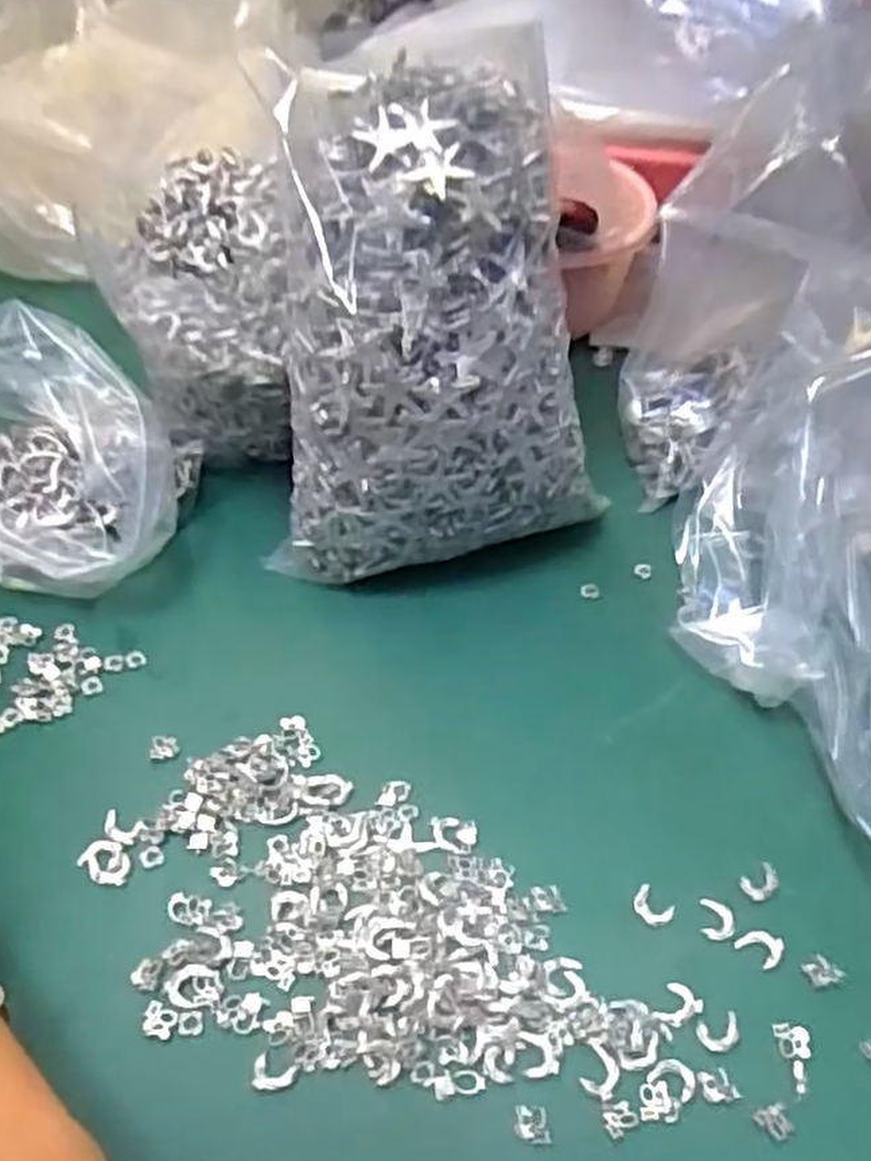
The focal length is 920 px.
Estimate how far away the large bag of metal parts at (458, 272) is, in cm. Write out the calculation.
Edges: (381, 69), (444, 563)
True span ≈ 25.4 cm
Apparent span = √((444 - 381)² + (563 - 69)²) = 498 px
Distance from the camera = focal length × true span / apparent span = 920 × 25.4 / 498 = 46.9 cm
